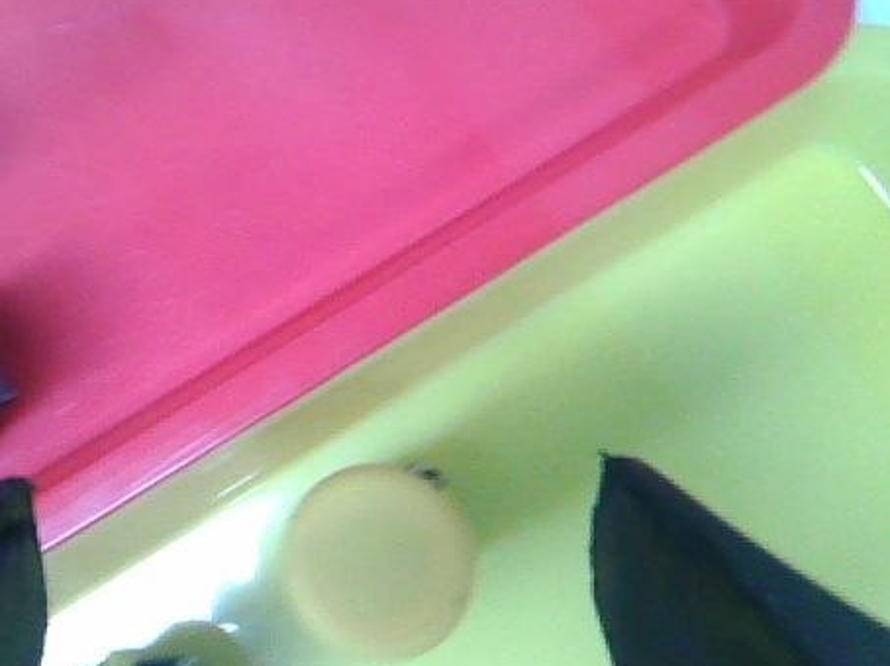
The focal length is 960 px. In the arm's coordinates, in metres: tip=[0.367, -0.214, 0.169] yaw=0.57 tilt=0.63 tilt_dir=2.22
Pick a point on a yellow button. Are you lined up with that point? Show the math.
Yellow button: pixel (381, 541)
Going straight down, the gripper lands at: (352, 544)
Offset right in the image ≈ 0.006 m
Offset up in the image ≈ 0.000 m
Image right, in the arm's axes = (cos(yaw), sin(yaw)) = (cos(0.57), sin(0.57)) = (0.842, 0.540)
Image up, in the arm's axes = (-sin(yaw), cos(yaw)) = (-0.540, 0.842)
Move = offset right × image right + offset up × image up = 0.006 × (0.842, 0.540) + 0.000 × (-0.540, 0.842) = (0.005, 0.003) m
Goal = tip + move = (0.367, -0.214) + (0.005, 0.003) = (0.372, -0.211) m
Length of the move = √(0.005² + 0.003²) = 0.006 m
Lined up (within 0.02 m)? 0.006 < 0.02, so yes
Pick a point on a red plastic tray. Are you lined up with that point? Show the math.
Red plastic tray: pixel (210, 104)
Going straight down, the gripper lands at: (352, 544)
Offset right in the image ≈ -0.041 m
Offset up in the image ≈ 0.127 m
Image right, in the arm's axes = (cos(yaw), sin(yaw)) = (cos(0.57), sin(0.57)) = (0.842, 0.540)
Image up, in the arm's axes = (-sin(yaw), cos(yaw)) = (-0.540, 0.842)
Move = offset right × image right + offset up × image up = -0.041 × (0.842, 0.540) + 0.127 × (-0.540, 0.842) = (-0.103, 0.085) m
Goal = tip + move = (0.367, -0.214) + (-0.103, 0.085) = (0.264, -0.129) m
Length of the move = √((-0.103)² + 0.085²) = 0.134 m
Lined up (within 0.02 m)? 0.134 ≥ 0.02, so no
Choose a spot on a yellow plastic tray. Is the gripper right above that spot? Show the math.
Yellow plastic tray: pixel (734, 332)
Going straight down, the gripper lands at: (352, 544)
Offset right in the image ≈ 0.102 m
Offset up in the image ≈ 0.053 m
Image right, in the arm's axes = (cos(yaw), sin(yaw)) = (cos(0.57), sin(0.57)) = (0.842, 0.540)
Image up, in the arm's axes = (-sin(yaw), cos(yaw)) = (-0.540, 0.842)
Move = offset right × image right + offset up × image up = 0.102 × (0.842, 0.540) + 0.053 × (-0.540, 0.842) = (0.057, 0.100) m
Goal = tip + move = (0.367, -0.214) + (0.057, 0.100) = (0.424, -0.114) m
Length of the move = √(0.057² + 0.100²) = 0.115 m
Lined up (within 0.02 m)? 0.115 ≥ 0.02, so no
